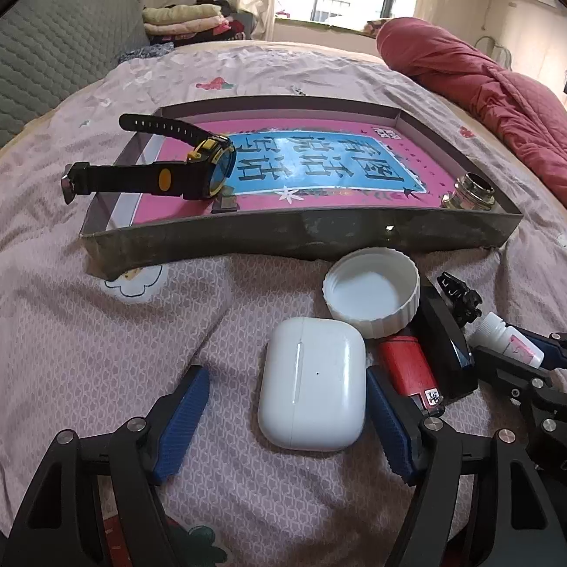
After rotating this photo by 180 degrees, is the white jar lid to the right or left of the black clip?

right

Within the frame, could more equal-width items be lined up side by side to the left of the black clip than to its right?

yes

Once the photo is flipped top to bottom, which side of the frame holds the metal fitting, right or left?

right

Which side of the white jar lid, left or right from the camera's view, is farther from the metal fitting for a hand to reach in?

left

